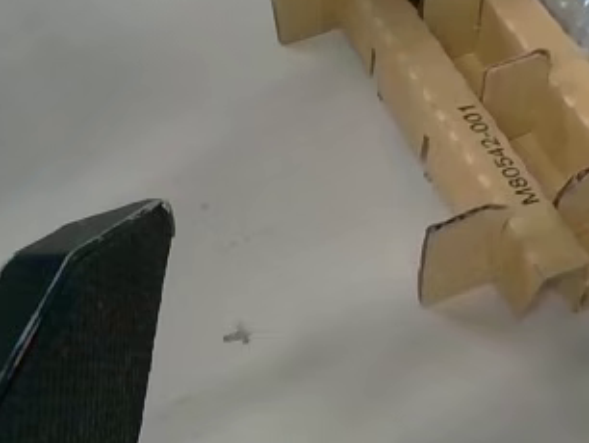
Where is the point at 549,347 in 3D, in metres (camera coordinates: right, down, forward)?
(0.081, 0.040, 0.239)

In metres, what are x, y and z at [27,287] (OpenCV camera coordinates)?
(-0.024, 0.006, 0.073)

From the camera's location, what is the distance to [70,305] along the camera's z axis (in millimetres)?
73

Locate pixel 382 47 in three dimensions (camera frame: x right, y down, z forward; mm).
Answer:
(33, -65, 279)

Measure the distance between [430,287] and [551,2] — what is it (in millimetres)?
117

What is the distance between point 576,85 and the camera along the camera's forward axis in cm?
25.2

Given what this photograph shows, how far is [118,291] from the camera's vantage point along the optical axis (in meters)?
0.085

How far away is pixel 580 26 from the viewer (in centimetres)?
26.0

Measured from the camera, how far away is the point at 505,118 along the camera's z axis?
0.854 ft

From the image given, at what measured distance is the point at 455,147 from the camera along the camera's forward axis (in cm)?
24.7

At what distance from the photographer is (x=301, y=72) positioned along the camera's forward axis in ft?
1.017

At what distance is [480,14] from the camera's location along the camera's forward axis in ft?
0.930

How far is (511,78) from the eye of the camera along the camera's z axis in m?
0.251
